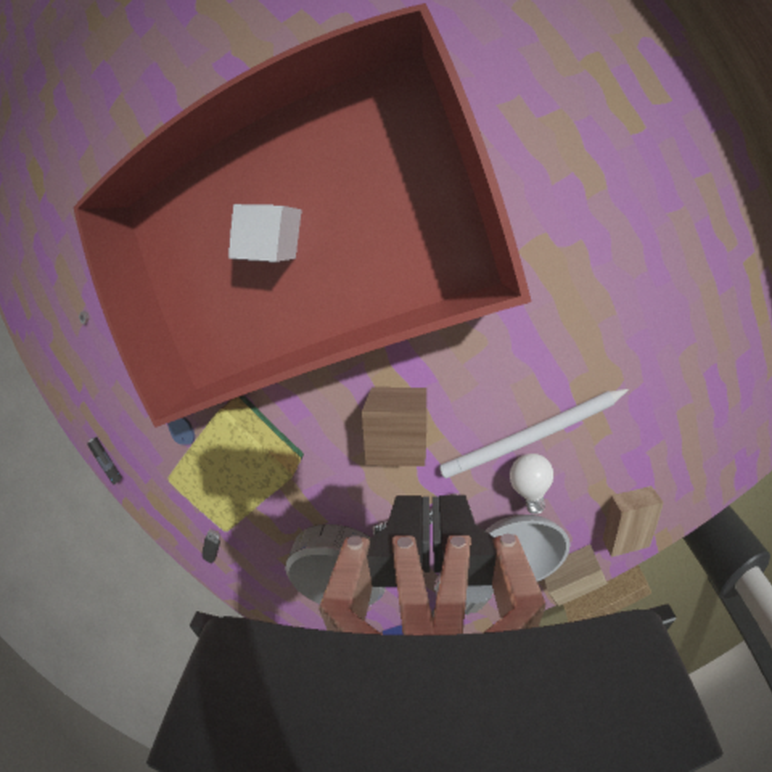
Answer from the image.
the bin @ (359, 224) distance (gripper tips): 158 millimeters
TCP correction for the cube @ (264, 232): 86 millimeters to the left; 106 millimeters up
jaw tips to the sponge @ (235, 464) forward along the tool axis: 87 millimeters
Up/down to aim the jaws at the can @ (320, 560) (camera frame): down
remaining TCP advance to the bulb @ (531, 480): 85 millimeters
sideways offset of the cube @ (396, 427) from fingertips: 19 millimeters to the left
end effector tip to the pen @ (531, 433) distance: 126 millimeters
